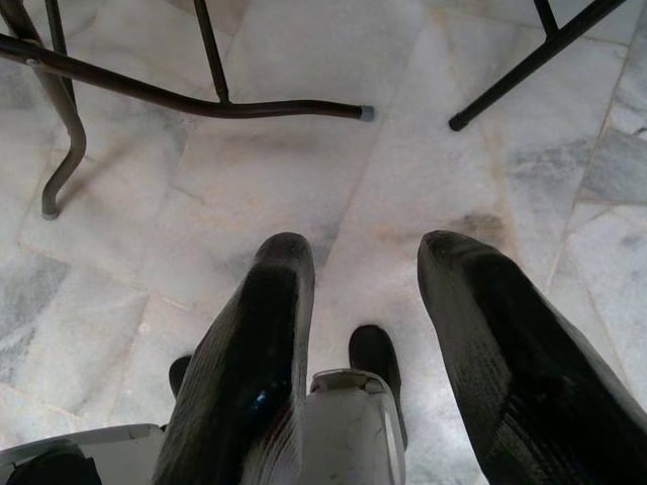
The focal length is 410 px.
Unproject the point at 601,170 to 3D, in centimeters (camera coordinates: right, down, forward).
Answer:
(43.0, -11.0, 63.0)

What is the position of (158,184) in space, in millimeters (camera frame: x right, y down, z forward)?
(-308, -105, 753)

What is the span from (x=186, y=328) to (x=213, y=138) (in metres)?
0.343

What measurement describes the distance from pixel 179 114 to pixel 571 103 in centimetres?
68.2

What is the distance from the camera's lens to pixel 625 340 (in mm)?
598

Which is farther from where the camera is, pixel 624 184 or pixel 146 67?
pixel 146 67

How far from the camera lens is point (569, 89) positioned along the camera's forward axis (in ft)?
2.143

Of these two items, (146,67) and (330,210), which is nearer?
(330,210)

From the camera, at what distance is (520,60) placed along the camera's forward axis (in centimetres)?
67.2

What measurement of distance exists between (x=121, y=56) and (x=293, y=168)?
1.492 ft

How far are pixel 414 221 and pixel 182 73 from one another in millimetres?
530

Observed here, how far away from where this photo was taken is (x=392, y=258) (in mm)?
658

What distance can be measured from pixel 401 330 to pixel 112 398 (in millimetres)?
514

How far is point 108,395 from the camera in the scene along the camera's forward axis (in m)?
0.712

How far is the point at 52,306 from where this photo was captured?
761 mm

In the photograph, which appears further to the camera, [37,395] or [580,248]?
[37,395]

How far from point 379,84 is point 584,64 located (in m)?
0.330

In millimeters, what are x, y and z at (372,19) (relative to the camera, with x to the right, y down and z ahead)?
(86, -395, 724)

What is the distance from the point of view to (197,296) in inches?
27.76

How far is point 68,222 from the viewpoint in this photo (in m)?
0.780

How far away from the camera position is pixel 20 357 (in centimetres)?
75.9
